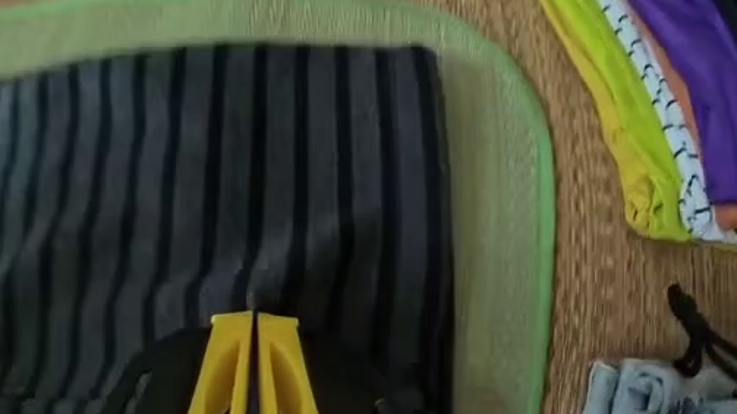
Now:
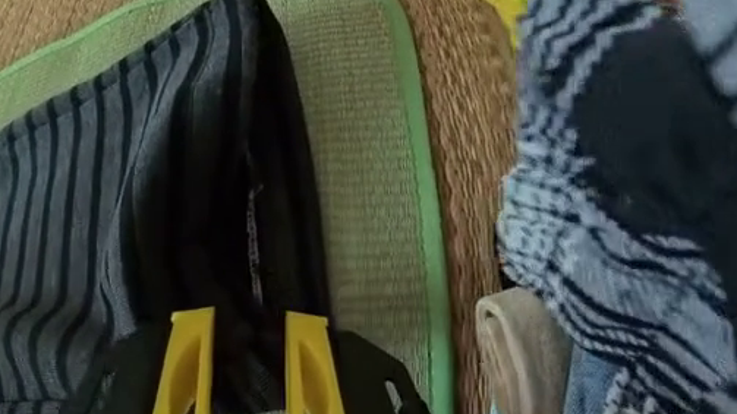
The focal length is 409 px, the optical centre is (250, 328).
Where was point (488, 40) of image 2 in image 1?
[607, 201]
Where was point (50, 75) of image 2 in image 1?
[115, 29]
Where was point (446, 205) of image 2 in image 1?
[547, 365]
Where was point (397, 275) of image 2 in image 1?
out of view
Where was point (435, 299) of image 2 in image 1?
out of view
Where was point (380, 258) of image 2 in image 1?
[492, 404]
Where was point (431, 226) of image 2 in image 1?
[534, 383]
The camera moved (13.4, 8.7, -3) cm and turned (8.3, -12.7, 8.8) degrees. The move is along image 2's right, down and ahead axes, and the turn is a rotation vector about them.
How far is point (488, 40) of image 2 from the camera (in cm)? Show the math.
Match in image 1: (607, 201)
Lens distortion: too large to triangulate
Estimated depth: about 20.8 cm
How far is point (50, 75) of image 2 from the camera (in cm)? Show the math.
Match in image 1: (115, 29)
Lens distortion: too large to triangulate
Estimated depth: about 34.5 cm
